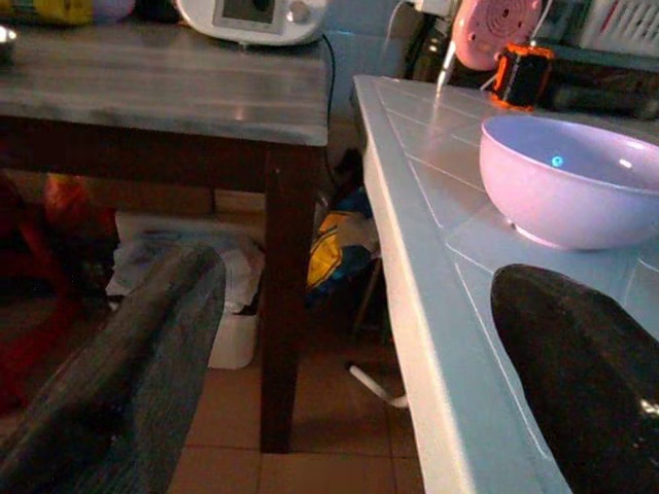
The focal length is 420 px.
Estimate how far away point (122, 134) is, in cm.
45.0
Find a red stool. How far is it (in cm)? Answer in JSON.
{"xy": [28, 349], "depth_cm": 86.9}
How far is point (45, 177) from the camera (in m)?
1.013
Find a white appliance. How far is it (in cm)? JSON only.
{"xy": [278, 23], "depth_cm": 72.6}
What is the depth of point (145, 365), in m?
0.061
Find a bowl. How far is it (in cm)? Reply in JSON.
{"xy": [575, 185], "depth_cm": 23.8}
